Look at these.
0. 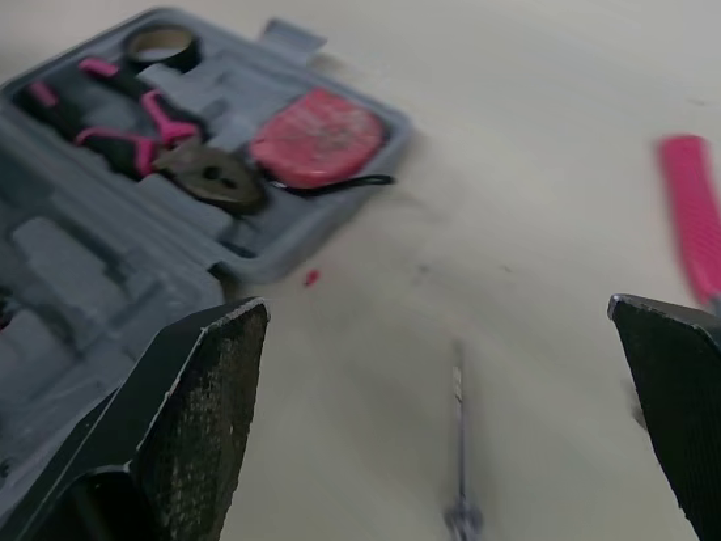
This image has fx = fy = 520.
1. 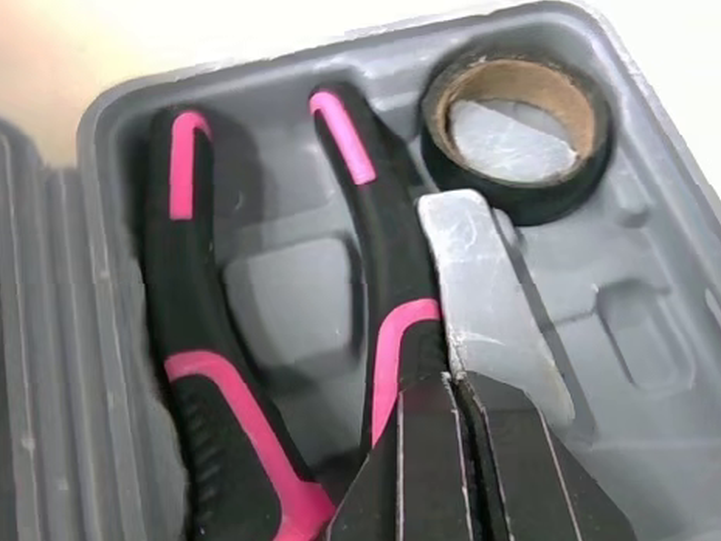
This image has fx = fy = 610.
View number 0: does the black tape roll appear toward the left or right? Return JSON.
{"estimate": "left"}
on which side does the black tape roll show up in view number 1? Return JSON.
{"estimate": "right"}
